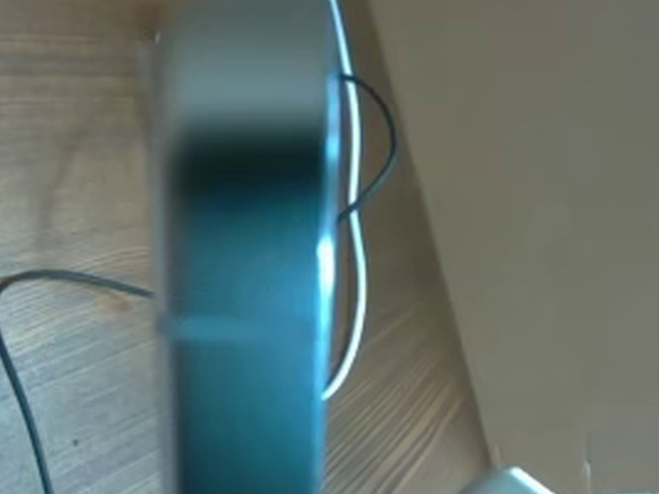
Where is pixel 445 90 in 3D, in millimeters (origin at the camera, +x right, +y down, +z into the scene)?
(123, -169, 904)

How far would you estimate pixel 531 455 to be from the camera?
3.104 feet

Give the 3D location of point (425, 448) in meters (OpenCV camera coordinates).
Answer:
(0.097, 0.207, 0.820)

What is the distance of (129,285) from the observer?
0.493 m

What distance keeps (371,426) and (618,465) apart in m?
0.343

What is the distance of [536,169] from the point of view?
0.878m

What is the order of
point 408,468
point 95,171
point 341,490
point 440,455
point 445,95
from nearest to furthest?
point 95,171 < point 341,490 < point 408,468 < point 440,455 < point 445,95

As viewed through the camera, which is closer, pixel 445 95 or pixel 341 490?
pixel 341 490

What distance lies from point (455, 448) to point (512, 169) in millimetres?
309

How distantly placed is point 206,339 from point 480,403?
0.949m

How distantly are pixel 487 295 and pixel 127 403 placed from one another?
1.813ft

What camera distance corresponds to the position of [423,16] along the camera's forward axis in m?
0.899

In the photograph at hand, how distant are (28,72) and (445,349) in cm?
59.2

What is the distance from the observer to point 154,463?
0.477 m

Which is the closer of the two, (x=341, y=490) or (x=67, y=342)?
(x=67, y=342)

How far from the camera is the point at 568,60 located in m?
0.842

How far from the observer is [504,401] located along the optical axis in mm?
948

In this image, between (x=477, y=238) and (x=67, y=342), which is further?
(x=477, y=238)

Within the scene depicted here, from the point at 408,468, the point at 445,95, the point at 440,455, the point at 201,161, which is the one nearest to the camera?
the point at 201,161

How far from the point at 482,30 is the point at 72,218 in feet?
1.816

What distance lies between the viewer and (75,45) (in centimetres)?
49.8

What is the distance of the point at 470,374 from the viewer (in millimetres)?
960

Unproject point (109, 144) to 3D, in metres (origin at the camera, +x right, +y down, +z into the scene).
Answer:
(-0.140, -0.065, 0.506)
